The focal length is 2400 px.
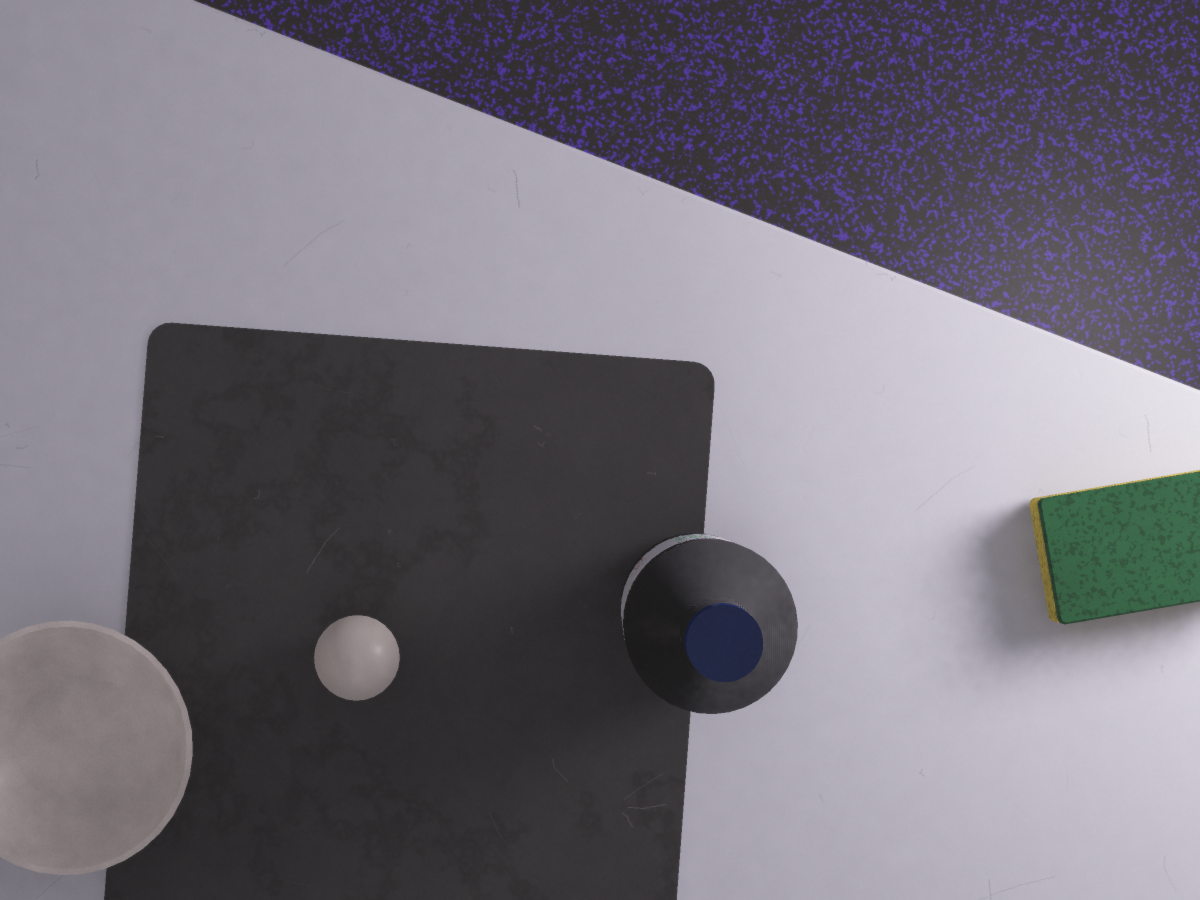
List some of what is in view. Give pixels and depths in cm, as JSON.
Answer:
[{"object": "ball", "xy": [356, 657], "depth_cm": 118.8}]

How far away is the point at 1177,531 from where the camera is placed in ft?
3.945

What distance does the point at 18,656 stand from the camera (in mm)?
1209

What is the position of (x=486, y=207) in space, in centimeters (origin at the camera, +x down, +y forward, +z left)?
(-12.5, 123.6, 5.9)

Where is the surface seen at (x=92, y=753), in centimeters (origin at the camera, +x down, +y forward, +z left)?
(15.5, 122.6, 26.0)

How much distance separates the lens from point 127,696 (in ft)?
4.023

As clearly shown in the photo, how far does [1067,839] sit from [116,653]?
494mm

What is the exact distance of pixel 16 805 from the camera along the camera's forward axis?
121.7 cm

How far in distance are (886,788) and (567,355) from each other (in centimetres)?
27.6

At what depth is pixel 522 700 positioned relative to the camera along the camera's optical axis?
4.037 feet

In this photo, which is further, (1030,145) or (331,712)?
(1030,145)

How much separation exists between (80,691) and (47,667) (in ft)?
0.069

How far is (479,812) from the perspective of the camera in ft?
4.034

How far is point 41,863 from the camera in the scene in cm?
119.4

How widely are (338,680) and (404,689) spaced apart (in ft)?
0.162

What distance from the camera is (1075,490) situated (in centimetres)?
123.3

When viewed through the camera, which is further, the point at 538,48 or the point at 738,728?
the point at 538,48

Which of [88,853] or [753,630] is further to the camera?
[88,853]
